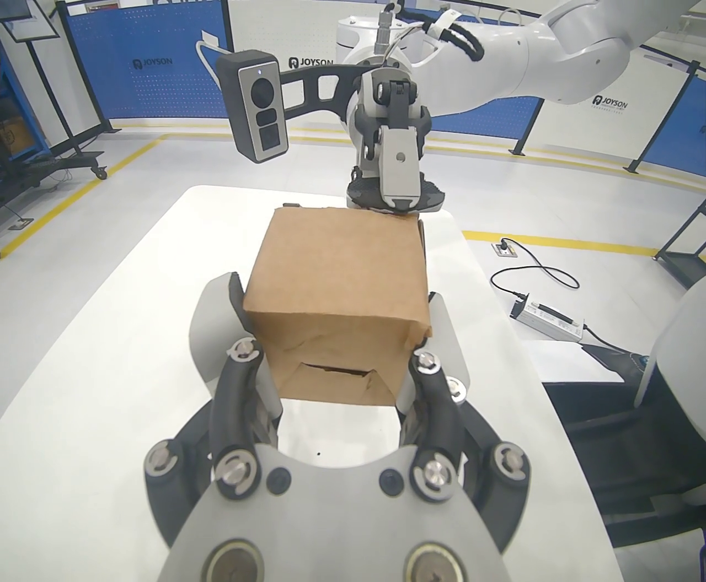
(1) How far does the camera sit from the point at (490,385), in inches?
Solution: about 12.2 in
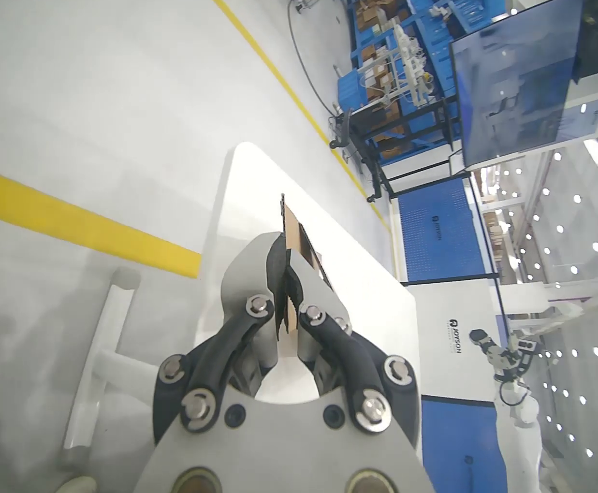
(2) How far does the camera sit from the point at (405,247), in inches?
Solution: about 141.7 in
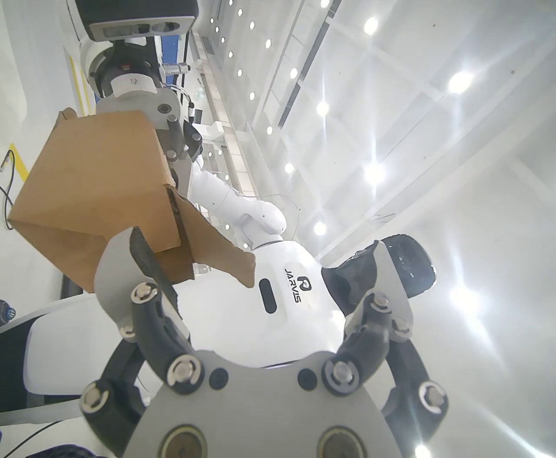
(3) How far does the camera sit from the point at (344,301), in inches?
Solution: about 20.9 in
